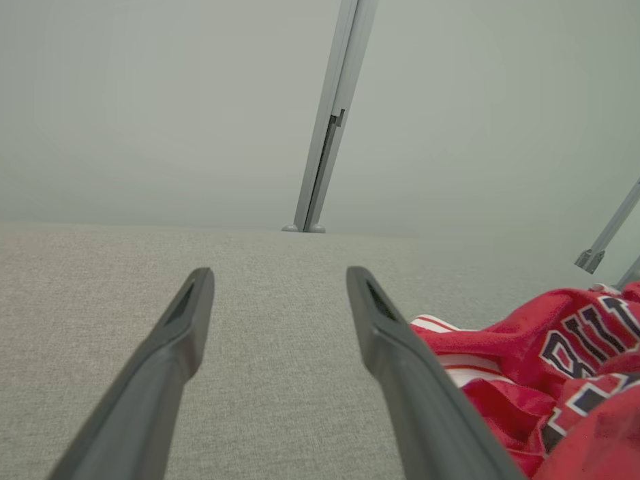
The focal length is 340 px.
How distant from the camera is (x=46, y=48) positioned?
0.451 metres

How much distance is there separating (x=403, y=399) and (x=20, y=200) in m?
0.732

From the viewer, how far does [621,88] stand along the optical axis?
0.867 metres

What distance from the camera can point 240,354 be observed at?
0.799 ft

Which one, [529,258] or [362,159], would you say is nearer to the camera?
[529,258]

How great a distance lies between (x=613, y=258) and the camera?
43.07 inches

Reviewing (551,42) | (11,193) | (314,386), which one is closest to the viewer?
(314,386)

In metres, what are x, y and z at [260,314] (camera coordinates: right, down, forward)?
(-0.050, 0.064, 0.286)

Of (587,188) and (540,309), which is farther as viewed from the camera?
(587,188)

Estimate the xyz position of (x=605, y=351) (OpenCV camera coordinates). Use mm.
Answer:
(187, 73, 233)

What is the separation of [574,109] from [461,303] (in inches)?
30.54

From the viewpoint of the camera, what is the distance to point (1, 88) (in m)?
0.453

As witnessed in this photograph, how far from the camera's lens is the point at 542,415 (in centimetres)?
21.3

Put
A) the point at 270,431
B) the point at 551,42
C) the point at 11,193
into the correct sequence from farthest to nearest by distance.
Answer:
the point at 551,42, the point at 11,193, the point at 270,431

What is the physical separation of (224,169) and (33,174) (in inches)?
13.11

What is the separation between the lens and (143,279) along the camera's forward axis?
11.51 inches

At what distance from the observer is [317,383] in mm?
240

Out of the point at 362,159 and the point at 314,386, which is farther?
the point at 362,159

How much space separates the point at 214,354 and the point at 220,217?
49.9cm

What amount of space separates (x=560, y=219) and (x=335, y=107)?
813mm

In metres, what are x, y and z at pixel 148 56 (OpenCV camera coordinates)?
(-0.275, -0.296, 0.508)

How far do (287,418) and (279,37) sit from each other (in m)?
0.581

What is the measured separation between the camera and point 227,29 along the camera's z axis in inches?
20.85
